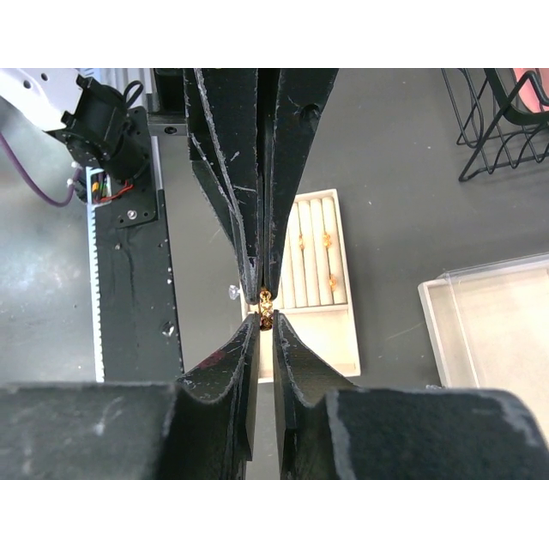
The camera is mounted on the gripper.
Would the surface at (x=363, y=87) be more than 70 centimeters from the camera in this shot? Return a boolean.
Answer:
False
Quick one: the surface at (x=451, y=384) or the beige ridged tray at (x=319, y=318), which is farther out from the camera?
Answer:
beige ridged tray at (x=319, y=318)
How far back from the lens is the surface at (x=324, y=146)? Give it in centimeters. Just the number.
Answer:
46.7
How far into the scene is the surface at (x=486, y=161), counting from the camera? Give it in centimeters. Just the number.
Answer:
41.0
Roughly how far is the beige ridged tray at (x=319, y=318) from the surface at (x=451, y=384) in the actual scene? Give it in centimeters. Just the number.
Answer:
15.8
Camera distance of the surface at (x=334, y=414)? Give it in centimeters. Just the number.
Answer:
3.2
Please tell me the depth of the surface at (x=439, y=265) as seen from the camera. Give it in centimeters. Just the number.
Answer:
40.7
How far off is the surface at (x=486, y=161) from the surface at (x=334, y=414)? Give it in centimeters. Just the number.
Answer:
48.3
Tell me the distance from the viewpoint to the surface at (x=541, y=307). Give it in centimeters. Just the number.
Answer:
33.8
